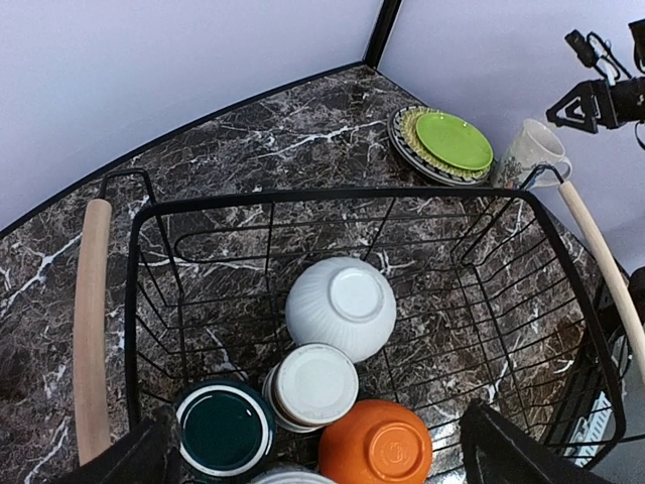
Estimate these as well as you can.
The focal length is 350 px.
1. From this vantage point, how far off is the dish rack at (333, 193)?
29.9 cm
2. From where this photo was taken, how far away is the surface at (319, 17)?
57.0 cm
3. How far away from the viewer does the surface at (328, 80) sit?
66.5 cm
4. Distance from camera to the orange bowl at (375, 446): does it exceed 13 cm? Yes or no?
yes
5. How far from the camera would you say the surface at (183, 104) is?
51.0 cm
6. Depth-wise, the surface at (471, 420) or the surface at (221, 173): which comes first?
the surface at (471, 420)
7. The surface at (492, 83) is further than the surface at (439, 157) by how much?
8.8 cm
